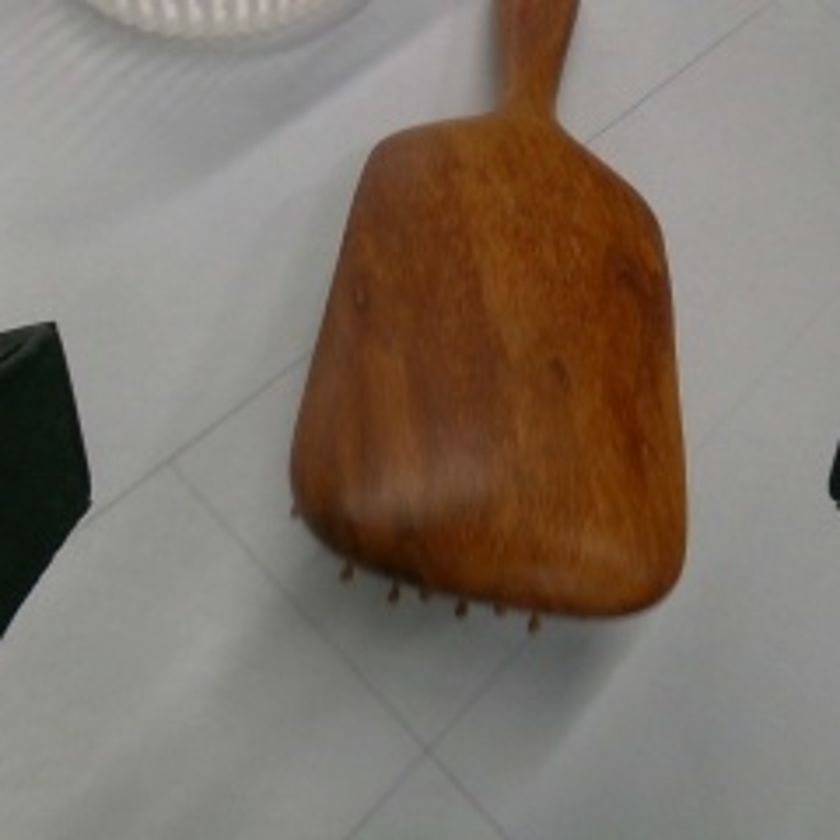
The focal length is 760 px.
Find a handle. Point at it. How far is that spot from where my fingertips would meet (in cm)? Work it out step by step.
Where the fingertips would meet: at (443, 387), depth ≈ 10.8 cm
Handle: at (526, 75), depth ≈ 22.1 cm
Ahead = object depth − fingertip depth = 22.1 − 10.8 = 11.3 cm
Right of the fingertips ≈ 2.9 cm
Down from the fingertips ≈ -9.6 cm
Distance = √(ahead² + right² + down²) = √(11.3² + 2.9² + (-9.6)²) = 15.1 cm
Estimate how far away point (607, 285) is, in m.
0.17
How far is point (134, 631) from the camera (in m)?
0.17
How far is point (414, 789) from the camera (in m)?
0.17
